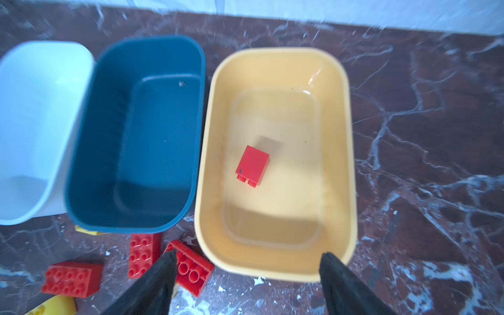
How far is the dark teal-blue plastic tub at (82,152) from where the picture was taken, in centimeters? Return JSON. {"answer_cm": 23.0}
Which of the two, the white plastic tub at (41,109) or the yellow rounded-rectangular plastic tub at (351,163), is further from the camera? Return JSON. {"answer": "white plastic tub"}
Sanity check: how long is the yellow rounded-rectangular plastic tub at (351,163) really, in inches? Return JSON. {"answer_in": 9.7}
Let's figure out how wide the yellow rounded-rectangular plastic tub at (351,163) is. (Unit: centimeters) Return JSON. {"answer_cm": 16.5}
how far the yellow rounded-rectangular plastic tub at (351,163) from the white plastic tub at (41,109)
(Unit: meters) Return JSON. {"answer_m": 0.499}
